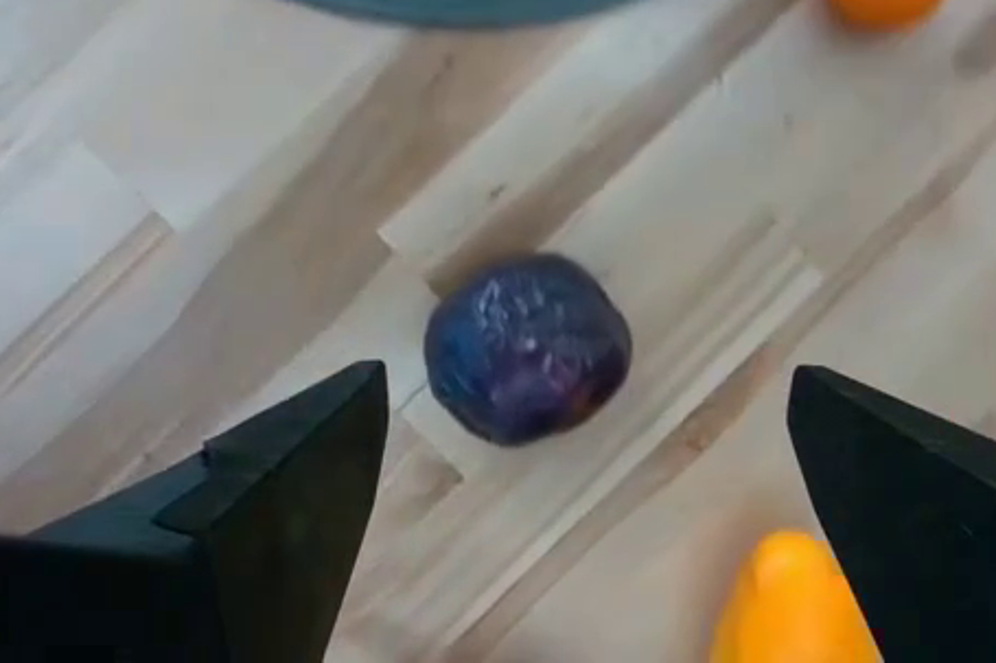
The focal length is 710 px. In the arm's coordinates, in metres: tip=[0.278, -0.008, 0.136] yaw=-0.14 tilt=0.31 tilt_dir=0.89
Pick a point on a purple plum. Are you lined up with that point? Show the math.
Purple plum: at (528, 349)
Spot straight below the gripper: (518, 312)
Gap right in the image ~ 0.003 m
Gap up in the image ~ -0.011 m
Image right, in the arm's axes = (cos(yaw), sin(yaw)) = (cos(-0.14), sin(-0.14)) = (0.990, -0.140)
Image up, in the arm's axes = (-sin(yaw), cos(yaw)) = (0.140, 0.990)
Move = gap right * image right + gap up * image up = 0.003 * (0.990, -0.140) + (-0.011) * (0.140, 0.990) = (0.001, -0.011) m
Target = tip + move = (0.278, -0.008) + (0.001, -0.011) = (0.279, -0.019) m
Distance to move = sqrt(0.001**2 + (-0.011)**2) = 0.011 m
Lined up (within 0.02 m)? 0.011 < 0.02, so yes
